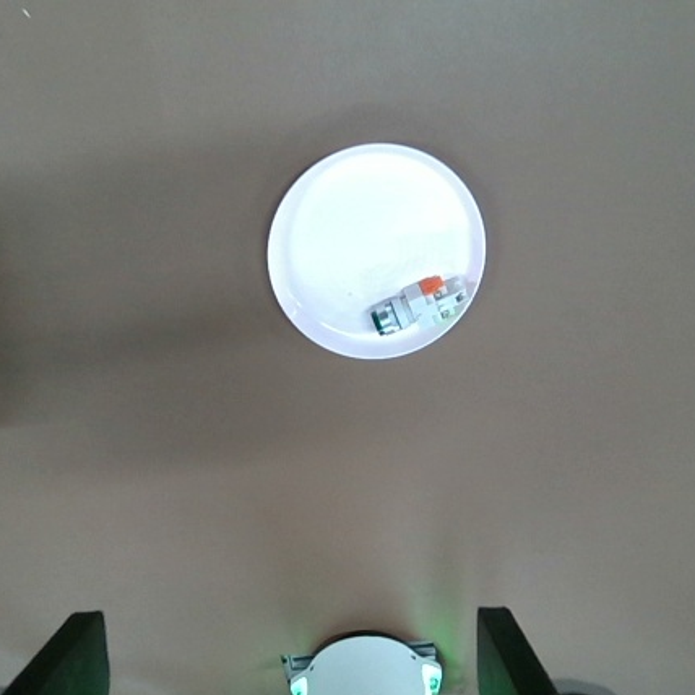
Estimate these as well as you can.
What is the forward (approach-axis) distance from the jaw tips to the plate seen at (379,218)?
a) 0.389 metres b) 0.090 metres c) 0.146 metres d) 0.239 metres
Answer:
a
image from the wrist: is it up or down to get on the plate seen at (379,218)
a) up b) down
Answer:
a
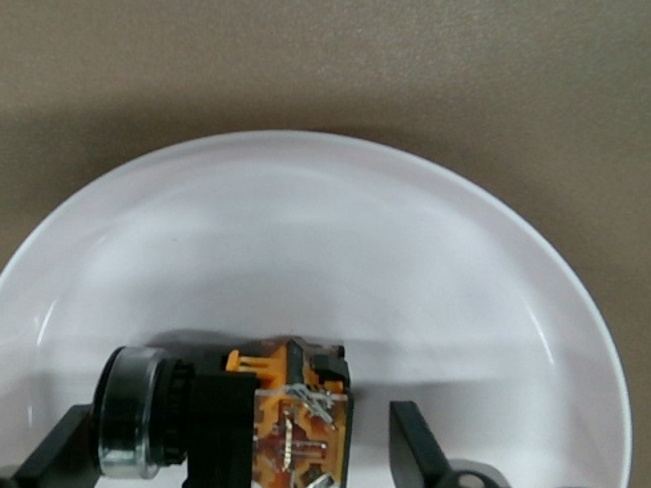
image from the wrist: is it up or down to get on the plate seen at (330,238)
a) down b) up
Answer:
b
